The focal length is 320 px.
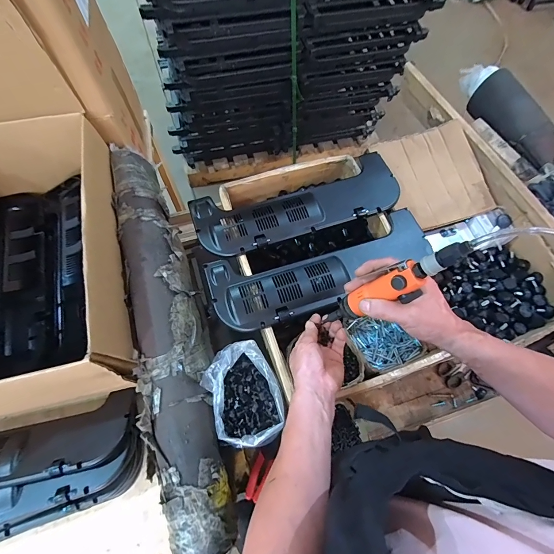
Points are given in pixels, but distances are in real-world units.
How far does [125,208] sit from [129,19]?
1793 mm

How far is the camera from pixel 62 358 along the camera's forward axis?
69.1 cm

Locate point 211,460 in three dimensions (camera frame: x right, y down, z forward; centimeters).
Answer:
(-11.2, 31.3, 54.1)

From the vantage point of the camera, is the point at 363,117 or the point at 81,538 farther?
the point at 363,117

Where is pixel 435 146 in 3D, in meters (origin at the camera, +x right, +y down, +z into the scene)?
(0.421, -0.348, 0.846)

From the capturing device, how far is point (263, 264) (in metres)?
0.818

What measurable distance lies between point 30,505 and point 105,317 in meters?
0.388

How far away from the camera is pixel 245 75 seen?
129.2 cm

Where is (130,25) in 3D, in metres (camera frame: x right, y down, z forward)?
(-0.840, -1.448, 1.828)

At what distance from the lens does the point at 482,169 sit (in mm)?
822

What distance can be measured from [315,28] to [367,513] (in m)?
1.410

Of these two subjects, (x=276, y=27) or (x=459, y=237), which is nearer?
(x=459, y=237)

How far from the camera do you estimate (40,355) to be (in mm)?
693

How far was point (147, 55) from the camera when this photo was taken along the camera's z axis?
194.5 centimetres

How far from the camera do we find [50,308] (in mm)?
725

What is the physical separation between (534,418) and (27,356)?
0.917m

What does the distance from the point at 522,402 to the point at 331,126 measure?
1.699m

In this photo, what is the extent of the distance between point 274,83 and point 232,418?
4.379 feet

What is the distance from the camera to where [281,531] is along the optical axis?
0.360 meters

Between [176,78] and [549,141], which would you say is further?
[176,78]

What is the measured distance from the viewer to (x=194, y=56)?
45.57 inches

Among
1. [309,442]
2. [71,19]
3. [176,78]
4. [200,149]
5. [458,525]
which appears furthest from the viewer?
[200,149]

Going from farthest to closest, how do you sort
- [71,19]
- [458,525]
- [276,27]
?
[276,27], [71,19], [458,525]
